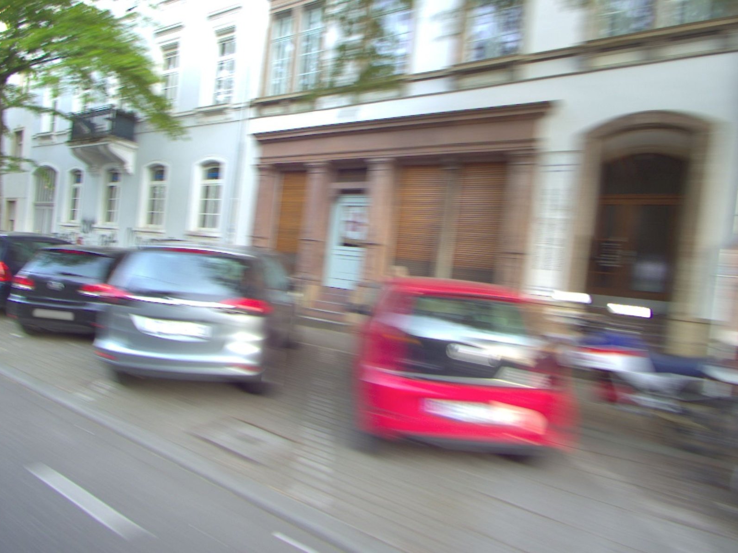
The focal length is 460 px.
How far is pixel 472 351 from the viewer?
3469mm

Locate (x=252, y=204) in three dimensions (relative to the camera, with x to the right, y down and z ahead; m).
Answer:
(-3.22, -1.92, 12.44)

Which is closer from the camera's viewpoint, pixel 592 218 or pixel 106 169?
pixel 592 218

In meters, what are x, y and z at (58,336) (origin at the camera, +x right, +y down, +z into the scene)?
(-5.09, 0.94, 7.15)

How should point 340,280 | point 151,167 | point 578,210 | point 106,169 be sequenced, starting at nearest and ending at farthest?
1. point 578,210
2. point 340,280
3. point 151,167
4. point 106,169

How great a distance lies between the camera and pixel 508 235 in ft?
28.9

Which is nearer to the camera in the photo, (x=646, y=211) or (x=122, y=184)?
(x=646, y=211)

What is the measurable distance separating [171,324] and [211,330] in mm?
387

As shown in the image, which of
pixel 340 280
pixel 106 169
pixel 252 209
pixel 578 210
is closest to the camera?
pixel 578 210

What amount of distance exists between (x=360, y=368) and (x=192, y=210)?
9207 mm

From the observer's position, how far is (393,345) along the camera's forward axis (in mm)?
3594

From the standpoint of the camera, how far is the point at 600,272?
9509mm

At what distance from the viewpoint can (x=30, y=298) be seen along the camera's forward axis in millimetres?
6302

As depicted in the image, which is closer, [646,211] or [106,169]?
[646,211]

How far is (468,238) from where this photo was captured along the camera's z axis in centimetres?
964

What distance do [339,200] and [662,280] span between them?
7081 mm

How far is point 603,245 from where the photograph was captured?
9.52m

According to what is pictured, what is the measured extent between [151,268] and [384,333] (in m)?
3.00

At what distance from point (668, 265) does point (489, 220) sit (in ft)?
11.0

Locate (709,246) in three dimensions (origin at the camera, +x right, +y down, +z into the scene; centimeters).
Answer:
(527, -44, 741)

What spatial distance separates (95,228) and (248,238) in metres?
7.78

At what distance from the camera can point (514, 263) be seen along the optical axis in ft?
28.7

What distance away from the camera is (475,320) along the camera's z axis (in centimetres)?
400
